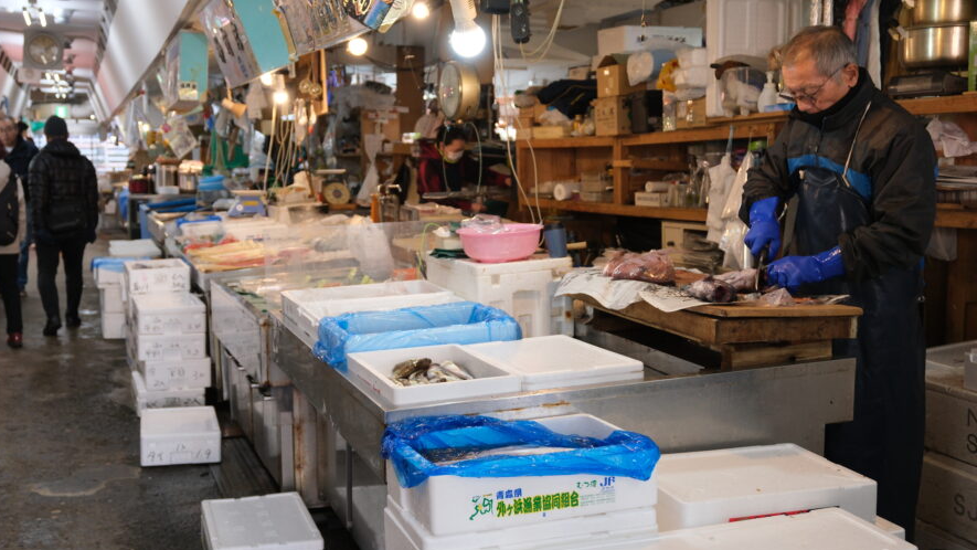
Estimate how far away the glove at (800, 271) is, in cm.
302.0
